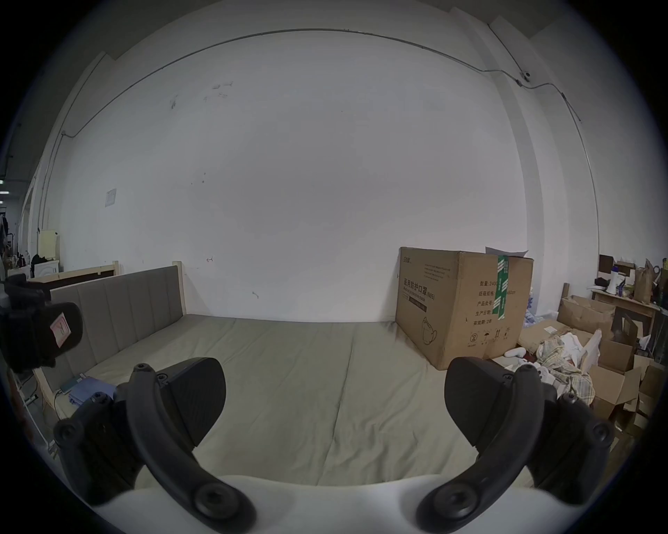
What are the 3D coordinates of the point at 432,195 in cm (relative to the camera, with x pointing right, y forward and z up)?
(67.4, 118.6, 49.0)

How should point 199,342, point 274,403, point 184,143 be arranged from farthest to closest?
point 184,143 → point 199,342 → point 274,403

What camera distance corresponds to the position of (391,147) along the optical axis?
1.136 meters

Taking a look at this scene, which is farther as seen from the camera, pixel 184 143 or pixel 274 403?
pixel 184 143

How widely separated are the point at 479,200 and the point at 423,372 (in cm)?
132.4

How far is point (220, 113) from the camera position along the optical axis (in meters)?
1.025

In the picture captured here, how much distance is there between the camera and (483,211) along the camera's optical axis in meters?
1.210

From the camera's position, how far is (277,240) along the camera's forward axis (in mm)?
1168

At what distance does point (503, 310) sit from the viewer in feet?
2.143

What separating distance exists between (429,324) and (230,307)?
3.908 feet

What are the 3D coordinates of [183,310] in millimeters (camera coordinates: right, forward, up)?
(-1072, 1129, -307)

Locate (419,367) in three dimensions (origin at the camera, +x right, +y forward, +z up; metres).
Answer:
(0.356, 0.703, -0.416)

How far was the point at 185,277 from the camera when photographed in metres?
1.147

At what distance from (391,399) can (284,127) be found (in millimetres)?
1563

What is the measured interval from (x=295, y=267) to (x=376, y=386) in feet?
2.691

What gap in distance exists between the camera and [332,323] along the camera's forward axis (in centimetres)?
119.4

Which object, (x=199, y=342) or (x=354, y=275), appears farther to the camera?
(x=354, y=275)

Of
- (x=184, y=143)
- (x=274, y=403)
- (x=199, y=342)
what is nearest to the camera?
(x=274, y=403)

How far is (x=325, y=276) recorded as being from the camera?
3.974 ft

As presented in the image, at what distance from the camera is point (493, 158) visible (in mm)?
1154

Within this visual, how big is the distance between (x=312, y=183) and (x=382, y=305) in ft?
2.944

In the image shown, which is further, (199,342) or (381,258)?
(381,258)

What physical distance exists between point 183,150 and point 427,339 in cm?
200.6
